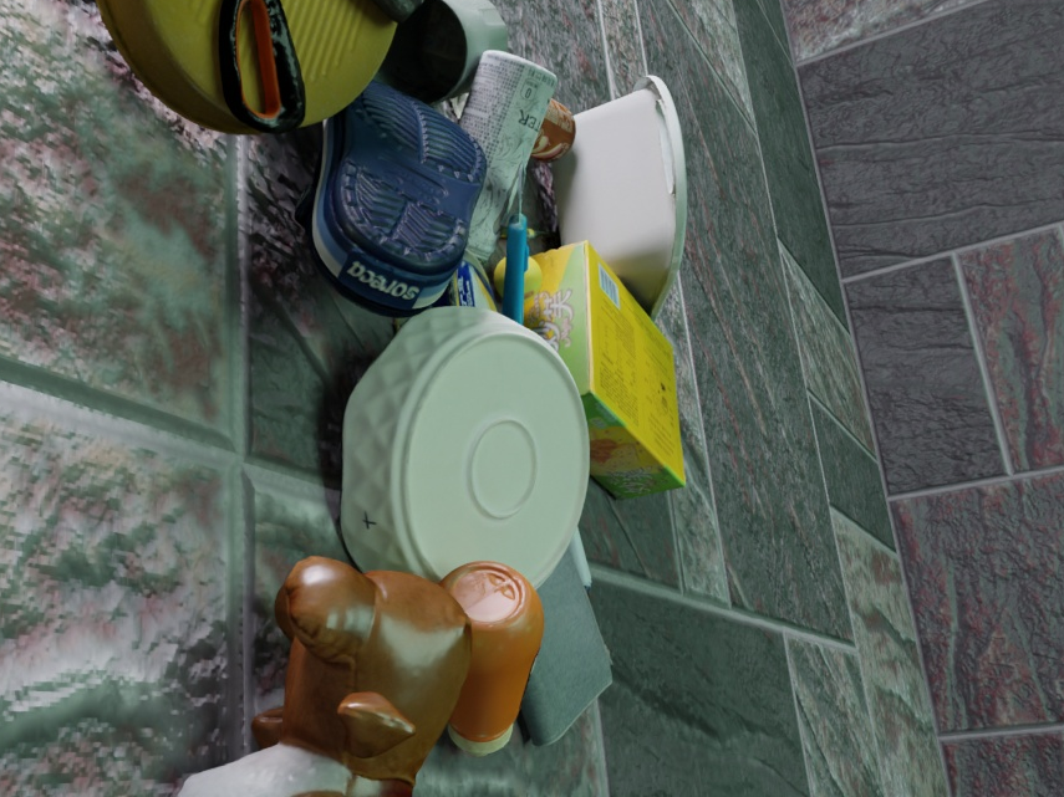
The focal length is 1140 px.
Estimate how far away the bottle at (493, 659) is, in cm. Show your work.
Opposite edges: (483, 560), (493, 753)
Actual size ~ 11.4 cm
Apparent size = sqrt((493 - 483)**2 + (753 - 560)**2) = 193 px
Distance from the camera = focal length * actual size / apparent size = 1140 * 11.4 / 193 = 67.3 cm
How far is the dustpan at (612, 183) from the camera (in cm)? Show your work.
Opposite edges: (630, 92), (651, 318)
Actual size ~ 22.0 cm
Apparent size = sqrt((651 - 630)**2 + (318 - 92)**2) = 227 px
Distance from the camera = focal length * actual size / apparent size = 1140 * 22.0 / 227 = 110.5 cm
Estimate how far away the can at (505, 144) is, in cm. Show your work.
Opposite edges: (535, 62), (466, 259)
Actual size ~ 15.2 cm
Apparent size = sqrt((535 - 466)**2 + (259 - 62)**2) = 209 px
Distance from the camera = focal length * actual size / apparent size = 1140 * 15.2 / 209 = 82.9 cm
